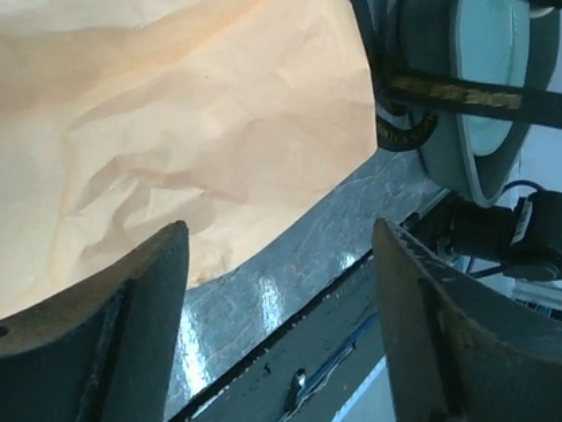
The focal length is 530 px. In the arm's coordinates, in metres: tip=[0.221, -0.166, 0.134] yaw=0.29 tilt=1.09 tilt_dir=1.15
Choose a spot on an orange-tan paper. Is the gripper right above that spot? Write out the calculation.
Orange-tan paper: pixel (66, 90)
Where the gripper would land: (122, 193)
Error right in the image ≈ -0.011 m
Error up in the image ≈ 0.038 m
Image right, in the arm's axes = (cos(yaw), sin(yaw)) = (cos(0.29), sin(0.29)) = (0.958, 0.286)
Image up, in the arm's axes = (-sin(yaw), cos(yaw)) = (-0.286, 0.958)
Move = error right × image right + error up × image up = -0.011 × (0.958, 0.286) + 0.038 × (-0.286, 0.958) = (-0.021, 0.033) m
Target = tip + move = (0.221, -0.166) + (-0.021, 0.033) = (0.200, -0.133) m
Distance to move = √((-0.021)² + 0.033²) = 0.039 m
Lined up (within 0.02 m)? 0.039 ≥ 0.02, so no
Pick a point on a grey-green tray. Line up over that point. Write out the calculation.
Grey-green tray: pixel (428, 11)
Where the gripper would land: (122, 193)
Error right in the image ≈ 0.305 m
Error up in the image ≈ 0.100 m
Image right, in the arm's axes = (cos(yaw), sin(yaw)) = (cos(0.29), sin(0.29)) = (0.958, 0.286)
Image up, in the arm's axes = (-sin(yaw), cos(yaw)) = (-0.286, 0.958)
Move = error right × image right + error up × image up = 0.305 × (0.958, 0.286) + 0.100 × (-0.286, 0.958) = (0.264, 0.183) m
Target = tip + move = (0.221, -0.166) + (0.264, 0.183) = (0.485, 0.017) m
Distance to move = √(0.264² + 0.183²) = 0.321 m
Lined up before moving (within 0.02 m)? 0.321 ≥ 0.02, so no
